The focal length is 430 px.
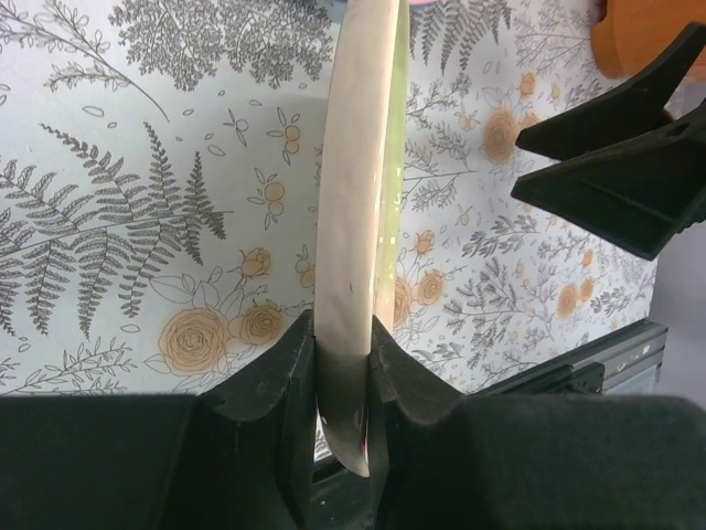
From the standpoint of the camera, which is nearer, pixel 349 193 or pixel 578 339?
pixel 349 193

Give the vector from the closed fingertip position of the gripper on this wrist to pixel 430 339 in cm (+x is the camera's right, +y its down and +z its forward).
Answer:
(7.4, 4.1, 21.4)

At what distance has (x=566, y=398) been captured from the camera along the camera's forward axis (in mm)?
34

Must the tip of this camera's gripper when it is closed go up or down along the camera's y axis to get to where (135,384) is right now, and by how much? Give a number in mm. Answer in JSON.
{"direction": "down", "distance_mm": 45}

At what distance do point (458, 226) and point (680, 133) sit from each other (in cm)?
16.9

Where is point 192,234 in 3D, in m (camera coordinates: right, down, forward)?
(-0.083, -0.019, 0.237)

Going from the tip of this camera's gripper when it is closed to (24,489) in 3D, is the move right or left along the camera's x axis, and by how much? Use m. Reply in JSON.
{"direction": "left", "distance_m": 0.021}

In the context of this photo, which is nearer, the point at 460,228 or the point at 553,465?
the point at 553,465

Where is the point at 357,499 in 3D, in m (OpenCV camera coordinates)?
(0.011, 0.187, 0.349)

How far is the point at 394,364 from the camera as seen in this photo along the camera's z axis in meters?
0.095

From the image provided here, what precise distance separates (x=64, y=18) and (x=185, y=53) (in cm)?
5.2

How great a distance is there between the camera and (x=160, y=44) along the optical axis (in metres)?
0.211

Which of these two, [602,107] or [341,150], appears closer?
[341,150]

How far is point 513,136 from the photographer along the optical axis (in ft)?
1.227

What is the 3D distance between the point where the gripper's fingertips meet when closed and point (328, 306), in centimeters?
3.7

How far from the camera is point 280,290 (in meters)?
0.274

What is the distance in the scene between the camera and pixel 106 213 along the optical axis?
0.211 metres

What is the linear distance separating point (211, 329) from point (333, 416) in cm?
15.0

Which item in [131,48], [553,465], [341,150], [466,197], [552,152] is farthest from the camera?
[466,197]

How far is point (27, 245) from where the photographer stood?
0.196 m

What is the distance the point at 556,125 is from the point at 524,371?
0.863 feet

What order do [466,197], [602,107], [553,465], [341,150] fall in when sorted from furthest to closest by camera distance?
[466,197] → [602,107] → [341,150] → [553,465]

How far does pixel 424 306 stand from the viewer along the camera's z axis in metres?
0.350

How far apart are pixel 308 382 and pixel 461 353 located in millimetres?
326

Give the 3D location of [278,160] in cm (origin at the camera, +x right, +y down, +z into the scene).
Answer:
(-3.9, -6.4, 25.7)

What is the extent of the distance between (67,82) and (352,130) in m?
0.163

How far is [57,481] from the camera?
3.0 cm
